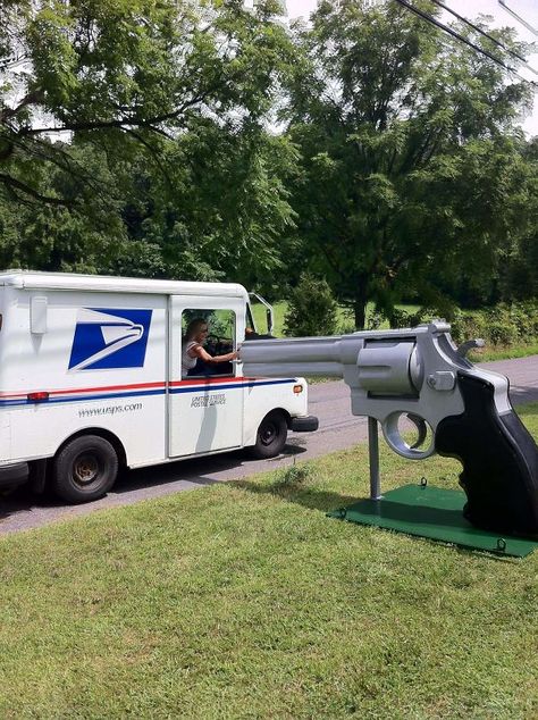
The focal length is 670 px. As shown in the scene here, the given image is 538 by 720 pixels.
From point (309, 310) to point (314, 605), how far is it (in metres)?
16.7

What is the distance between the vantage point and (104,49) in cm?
1077

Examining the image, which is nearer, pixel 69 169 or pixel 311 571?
pixel 311 571

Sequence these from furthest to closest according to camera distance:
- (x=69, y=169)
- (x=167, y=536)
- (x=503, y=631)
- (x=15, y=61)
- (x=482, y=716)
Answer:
(x=69, y=169), (x=15, y=61), (x=167, y=536), (x=503, y=631), (x=482, y=716)

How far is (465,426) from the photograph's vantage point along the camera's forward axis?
5.07 metres

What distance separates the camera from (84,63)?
11055mm

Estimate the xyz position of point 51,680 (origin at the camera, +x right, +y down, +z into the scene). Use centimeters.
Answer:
(-108, 159, 332)

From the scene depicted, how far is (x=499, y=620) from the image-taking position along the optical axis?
3834 millimetres

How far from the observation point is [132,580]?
4.51 metres

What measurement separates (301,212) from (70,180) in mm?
11003

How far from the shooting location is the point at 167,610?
4051mm

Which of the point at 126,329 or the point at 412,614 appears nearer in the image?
the point at 412,614

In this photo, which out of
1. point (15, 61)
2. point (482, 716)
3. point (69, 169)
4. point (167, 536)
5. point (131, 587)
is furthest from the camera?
point (69, 169)

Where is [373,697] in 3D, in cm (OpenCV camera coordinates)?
(49, 158, 313)

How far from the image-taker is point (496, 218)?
903 inches

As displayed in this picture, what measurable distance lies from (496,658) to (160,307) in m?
5.30

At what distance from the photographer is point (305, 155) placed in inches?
940

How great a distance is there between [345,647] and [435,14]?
23.8 metres

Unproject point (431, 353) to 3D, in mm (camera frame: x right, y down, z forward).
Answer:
(1275, -49, 5242)

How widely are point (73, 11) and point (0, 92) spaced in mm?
2044

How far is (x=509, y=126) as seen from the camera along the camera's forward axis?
2623cm

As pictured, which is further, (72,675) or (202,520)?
(202,520)

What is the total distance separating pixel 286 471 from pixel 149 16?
8.35 meters
